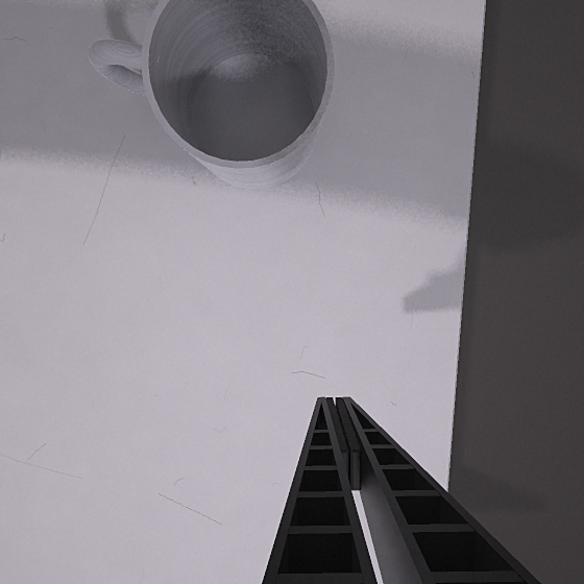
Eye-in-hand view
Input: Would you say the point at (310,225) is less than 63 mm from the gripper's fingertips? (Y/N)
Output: N
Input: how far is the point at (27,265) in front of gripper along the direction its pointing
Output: about 131 mm
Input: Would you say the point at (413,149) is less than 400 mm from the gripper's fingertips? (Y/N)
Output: Y
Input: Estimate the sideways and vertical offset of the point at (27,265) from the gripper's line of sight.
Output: left 186 mm, up 43 mm
